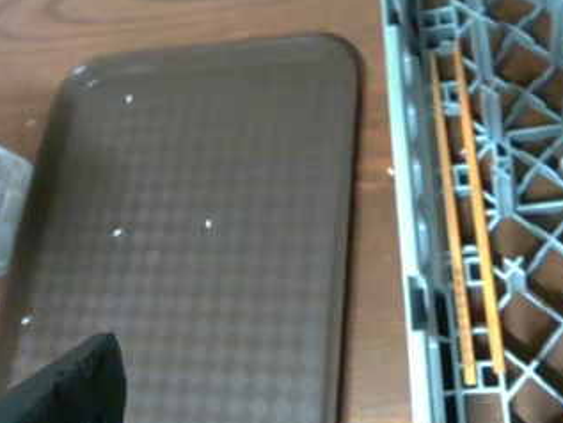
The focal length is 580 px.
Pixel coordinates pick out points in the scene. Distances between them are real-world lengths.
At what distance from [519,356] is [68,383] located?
0.340m

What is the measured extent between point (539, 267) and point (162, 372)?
287 mm

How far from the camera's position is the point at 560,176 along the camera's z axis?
37.0 centimetres

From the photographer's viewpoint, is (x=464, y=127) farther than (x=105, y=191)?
No

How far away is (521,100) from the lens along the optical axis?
0.385 m

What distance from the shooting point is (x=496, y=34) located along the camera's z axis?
41.5 cm

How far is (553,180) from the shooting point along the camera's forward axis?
37.0 cm

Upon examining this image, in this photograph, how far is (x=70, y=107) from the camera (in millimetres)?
569

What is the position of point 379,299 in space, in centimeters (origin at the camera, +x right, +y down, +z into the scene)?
(7.1, 6.2, 41.1)

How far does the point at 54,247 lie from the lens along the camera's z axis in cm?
53.2

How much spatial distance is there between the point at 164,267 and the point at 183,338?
0.198 ft

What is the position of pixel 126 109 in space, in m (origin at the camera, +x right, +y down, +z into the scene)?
(-0.139, -0.094, 0.544)

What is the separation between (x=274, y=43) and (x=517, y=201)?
0.247m

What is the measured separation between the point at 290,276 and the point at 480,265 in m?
0.141

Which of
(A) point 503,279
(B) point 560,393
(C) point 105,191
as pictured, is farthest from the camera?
(C) point 105,191

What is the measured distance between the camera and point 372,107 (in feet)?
1.484

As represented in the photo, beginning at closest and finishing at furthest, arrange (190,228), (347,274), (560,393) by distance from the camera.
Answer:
(560,393)
(347,274)
(190,228)

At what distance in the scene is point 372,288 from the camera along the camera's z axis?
16.37 inches

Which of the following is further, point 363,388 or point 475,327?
point 363,388

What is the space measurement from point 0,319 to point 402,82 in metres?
0.403

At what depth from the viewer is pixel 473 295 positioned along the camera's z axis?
37.7 centimetres

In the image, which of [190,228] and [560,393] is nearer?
[560,393]

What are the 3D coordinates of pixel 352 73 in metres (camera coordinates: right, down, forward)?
(0.058, -0.112, 0.461)
